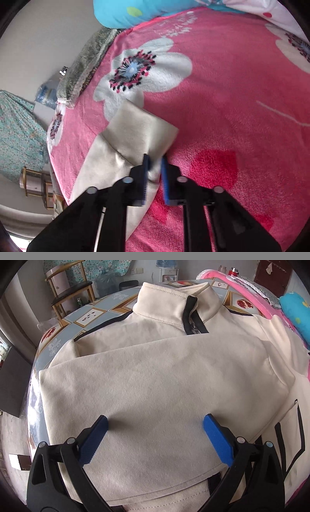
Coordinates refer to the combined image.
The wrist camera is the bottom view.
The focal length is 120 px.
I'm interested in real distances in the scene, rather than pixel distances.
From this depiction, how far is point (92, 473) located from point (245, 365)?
22.7cm

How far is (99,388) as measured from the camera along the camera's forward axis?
0.13m

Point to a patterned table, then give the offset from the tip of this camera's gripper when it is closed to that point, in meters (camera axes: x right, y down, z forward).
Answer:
(91,315), offset (-0.154, -0.197, 0.089)

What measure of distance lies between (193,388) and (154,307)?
0.464 feet

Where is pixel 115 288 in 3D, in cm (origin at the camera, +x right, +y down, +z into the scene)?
(-50.8, -119.1, 105.8)

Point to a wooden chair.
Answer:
(71, 289)

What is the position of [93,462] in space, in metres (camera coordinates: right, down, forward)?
(-0.062, 0.078, 0.087)

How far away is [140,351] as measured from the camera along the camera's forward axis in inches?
5.76

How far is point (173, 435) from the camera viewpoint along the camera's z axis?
0.10m

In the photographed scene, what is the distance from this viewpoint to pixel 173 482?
0.271 ft

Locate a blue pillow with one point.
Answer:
(296, 310)

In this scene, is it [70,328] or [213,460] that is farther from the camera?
[70,328]

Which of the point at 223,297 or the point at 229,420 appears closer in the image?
the point at 229,420

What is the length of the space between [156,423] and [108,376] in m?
0.08

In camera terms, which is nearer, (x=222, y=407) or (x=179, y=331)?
(x=222, y=407)

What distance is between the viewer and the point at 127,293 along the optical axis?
259 millimetres

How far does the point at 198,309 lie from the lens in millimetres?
171

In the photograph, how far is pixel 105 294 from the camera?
108.7 cm

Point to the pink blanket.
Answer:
(252, 293)

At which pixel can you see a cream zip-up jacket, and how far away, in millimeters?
(161, 324), 172 millimeters

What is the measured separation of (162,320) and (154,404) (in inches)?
5.32

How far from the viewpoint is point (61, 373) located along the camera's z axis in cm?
12.3
